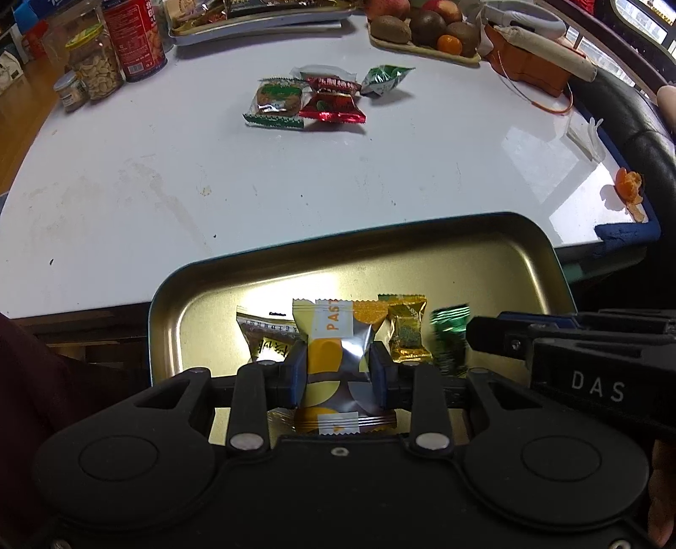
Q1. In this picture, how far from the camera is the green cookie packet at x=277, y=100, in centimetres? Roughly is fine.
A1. The depth is 29 centimetres.

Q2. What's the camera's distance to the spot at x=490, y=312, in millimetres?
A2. It's roughly 227 millimetres from the lens.

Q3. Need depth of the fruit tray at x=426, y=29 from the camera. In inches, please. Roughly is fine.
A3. The depth is 15 inches.

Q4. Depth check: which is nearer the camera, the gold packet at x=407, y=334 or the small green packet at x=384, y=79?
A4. The gold packet, it seems.

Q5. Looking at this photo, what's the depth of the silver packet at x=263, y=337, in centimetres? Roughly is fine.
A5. Looks like 17 centimetres.

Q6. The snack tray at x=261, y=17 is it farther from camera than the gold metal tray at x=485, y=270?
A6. yes

